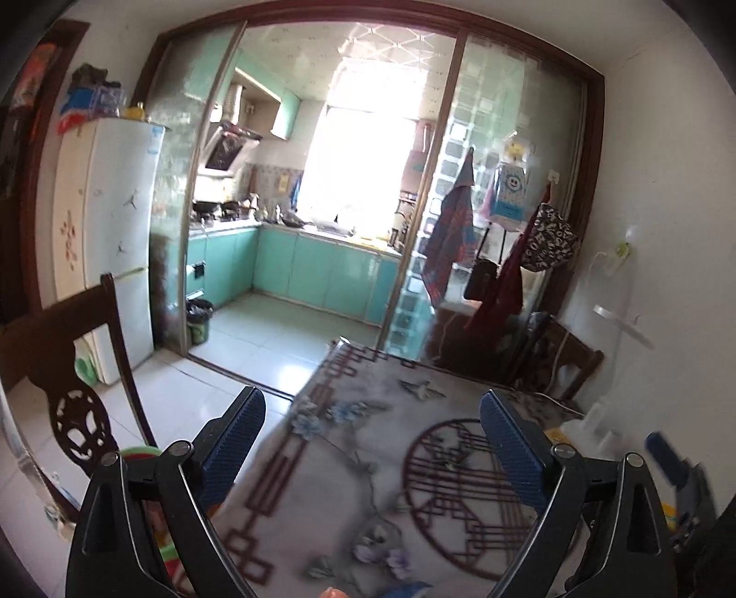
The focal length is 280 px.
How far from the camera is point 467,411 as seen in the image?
65.9 centimetres

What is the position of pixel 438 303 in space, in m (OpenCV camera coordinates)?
(0.309, -0.032, 1.226)

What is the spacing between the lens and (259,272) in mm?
2838

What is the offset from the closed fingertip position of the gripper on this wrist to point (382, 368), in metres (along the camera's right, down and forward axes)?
(0.037, 0.123, 0.632)

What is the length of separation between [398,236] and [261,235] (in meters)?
1.423

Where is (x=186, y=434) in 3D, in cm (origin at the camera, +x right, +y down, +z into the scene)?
(-89.5, 60.6, 108.6)

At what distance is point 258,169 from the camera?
9.748ft

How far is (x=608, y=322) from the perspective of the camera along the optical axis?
0.729 metres

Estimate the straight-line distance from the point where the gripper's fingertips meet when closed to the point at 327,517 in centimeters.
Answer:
33.7

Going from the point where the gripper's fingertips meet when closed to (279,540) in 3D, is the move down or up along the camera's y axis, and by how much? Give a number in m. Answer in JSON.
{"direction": "down", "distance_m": 0.272}

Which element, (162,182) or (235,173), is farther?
(235,173)

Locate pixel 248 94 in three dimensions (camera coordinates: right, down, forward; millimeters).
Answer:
(-1196, -2160, 2026)

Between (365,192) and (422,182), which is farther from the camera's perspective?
(365,192)

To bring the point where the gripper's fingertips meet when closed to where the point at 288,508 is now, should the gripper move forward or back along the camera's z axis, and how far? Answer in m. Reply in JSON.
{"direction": "forward", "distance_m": 0.197}

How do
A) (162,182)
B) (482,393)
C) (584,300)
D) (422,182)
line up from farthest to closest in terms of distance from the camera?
(162,182)
(422,182)
(584,300)
(482,393)

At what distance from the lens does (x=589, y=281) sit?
88.9cm

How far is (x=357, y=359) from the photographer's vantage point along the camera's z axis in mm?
772

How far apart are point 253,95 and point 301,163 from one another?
1034 mm

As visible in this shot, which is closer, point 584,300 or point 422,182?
point 584,300

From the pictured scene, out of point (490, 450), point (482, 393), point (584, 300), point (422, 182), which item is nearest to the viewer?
point (490, 450)

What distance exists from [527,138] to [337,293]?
218.8cm

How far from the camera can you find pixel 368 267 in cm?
264.1

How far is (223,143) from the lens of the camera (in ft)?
6.421

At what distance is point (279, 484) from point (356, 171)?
3.077 metres

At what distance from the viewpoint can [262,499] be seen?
327 millimetres

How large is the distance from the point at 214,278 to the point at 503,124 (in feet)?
7.601

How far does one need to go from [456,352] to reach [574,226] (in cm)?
83.4
